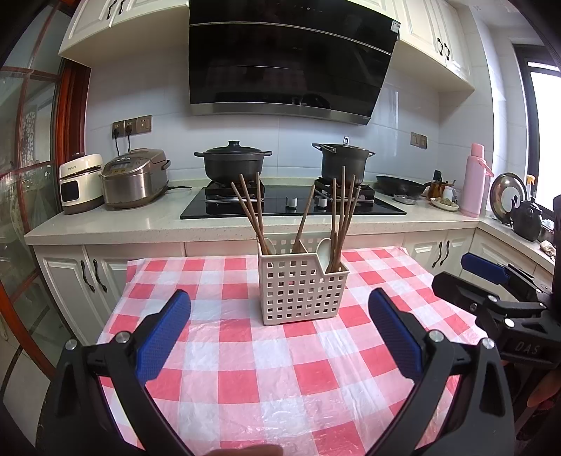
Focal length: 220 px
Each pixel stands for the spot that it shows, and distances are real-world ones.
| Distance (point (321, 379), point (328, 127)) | 114.6 cm. |
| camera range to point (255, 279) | 49.8 cm. |
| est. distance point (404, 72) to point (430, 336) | 161.6 cm. |
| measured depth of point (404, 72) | 97.1 cm. |
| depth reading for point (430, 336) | 6.4 cm. |
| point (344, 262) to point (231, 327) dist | 36.4 cm. |
